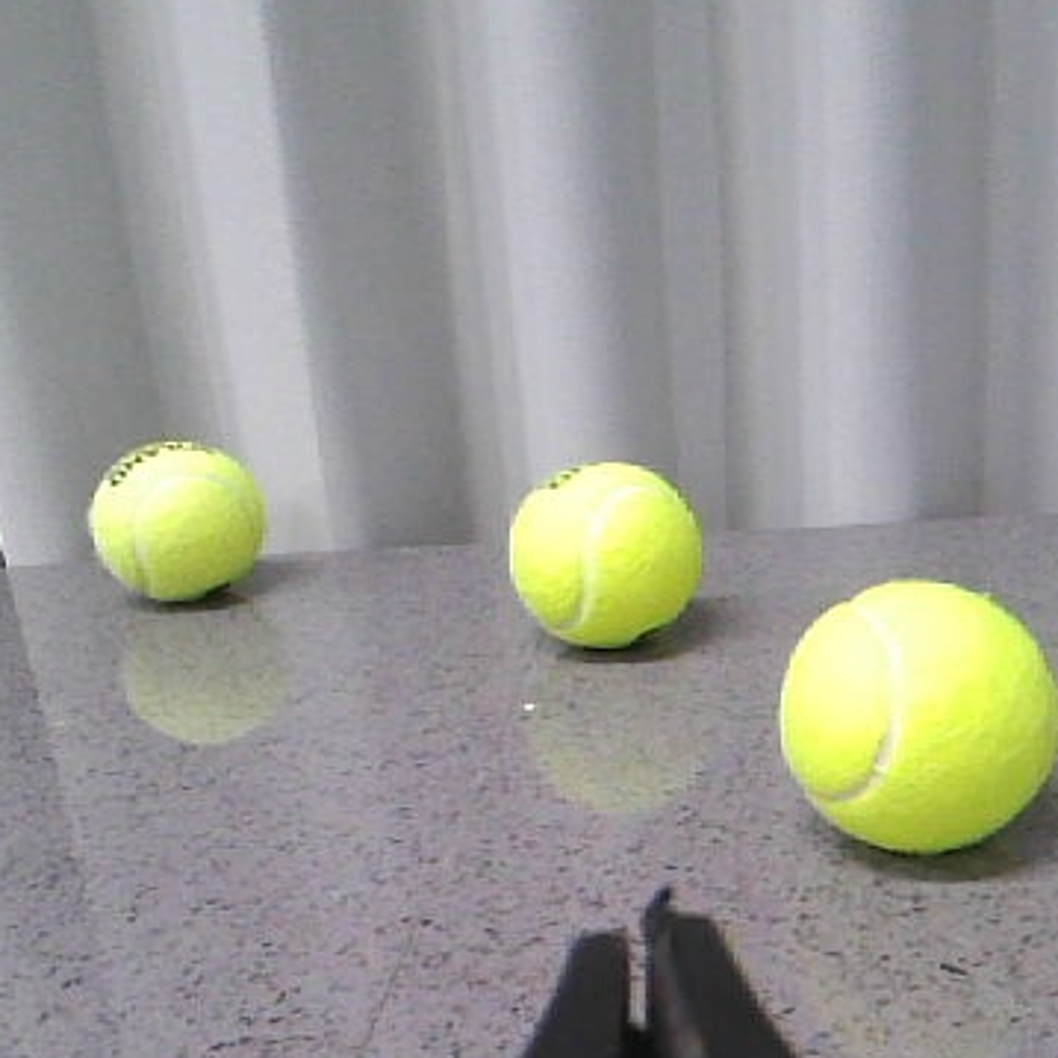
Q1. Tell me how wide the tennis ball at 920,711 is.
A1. 0.065m

